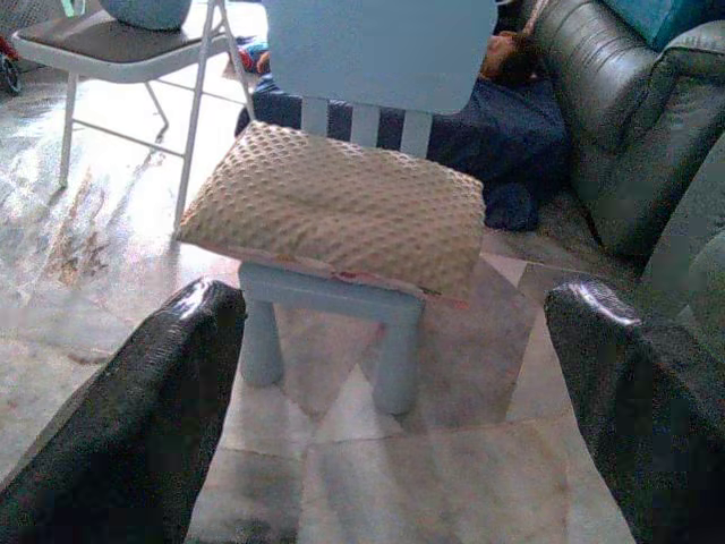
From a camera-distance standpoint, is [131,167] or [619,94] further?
[131,167]

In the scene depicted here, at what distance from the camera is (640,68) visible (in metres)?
0.99

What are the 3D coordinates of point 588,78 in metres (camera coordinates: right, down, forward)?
(0.567, -0.477, 1.157)

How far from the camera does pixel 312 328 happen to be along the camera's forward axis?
0.98 meters

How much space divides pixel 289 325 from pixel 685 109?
0.90m

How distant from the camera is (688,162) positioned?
885mm

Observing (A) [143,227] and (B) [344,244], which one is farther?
(A) [143,227]

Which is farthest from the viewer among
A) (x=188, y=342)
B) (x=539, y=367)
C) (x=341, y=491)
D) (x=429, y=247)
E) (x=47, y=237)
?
(x=47, y=237)

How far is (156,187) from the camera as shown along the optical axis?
1.30 meters

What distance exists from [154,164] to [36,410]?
79.1 centimetres

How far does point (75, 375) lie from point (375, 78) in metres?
0.77

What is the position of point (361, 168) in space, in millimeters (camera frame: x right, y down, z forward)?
(-2, -152, 702)

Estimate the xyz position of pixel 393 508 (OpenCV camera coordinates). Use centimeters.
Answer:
(4.9, 39.0, 74.9)

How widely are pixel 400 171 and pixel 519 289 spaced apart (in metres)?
0.54

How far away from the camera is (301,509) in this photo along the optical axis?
74.0cm

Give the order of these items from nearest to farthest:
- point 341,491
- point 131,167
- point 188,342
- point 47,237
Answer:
point 188,342 → point 341,491 → point 47,237 → point 131,167

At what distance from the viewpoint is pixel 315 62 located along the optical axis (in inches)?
29.20

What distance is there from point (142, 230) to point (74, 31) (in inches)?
18.44

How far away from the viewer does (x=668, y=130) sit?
0.93 meters

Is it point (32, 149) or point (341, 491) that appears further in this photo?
point (32, 149)

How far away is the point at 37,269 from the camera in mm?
1059

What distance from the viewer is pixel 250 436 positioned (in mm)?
816

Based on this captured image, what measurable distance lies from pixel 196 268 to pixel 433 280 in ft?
2.27
